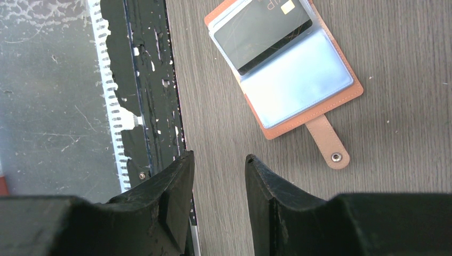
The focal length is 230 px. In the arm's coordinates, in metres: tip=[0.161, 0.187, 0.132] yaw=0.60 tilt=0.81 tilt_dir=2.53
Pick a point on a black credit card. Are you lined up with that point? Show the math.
Black credit card: pixel (270, 21)
Where the gripper would land if lowered vertically: (258, 133)
Offset right in the picture ≈ 0.015 m
Offset up in the picture ≈ 0.114 m
Picture right, in the arm's axes = (cos(yaw), sin(yaw)) = (cos(0.60), sin(0.60)) = (0.825, 0.565)
Picture up, in the arm's axes = (-sin(yaw), cos(yaw)) = (-0.565, 0.825)
Move = offset right × picture right + offset up × picture up = 0.015 × (0.825, 0.565) + 0.114 × (-0.565, 0.825) = (-0.052, 0.103) m
Goal = tip + move = (0.161, 0.187) + (-0.052, 0.103) = (0.109, 0.290) m
Distance to move = √((-0.052)² + 0.103²) = 0.115 m
Lined up (within 0.02 m)? 0.115 ≥ 0.02, so no
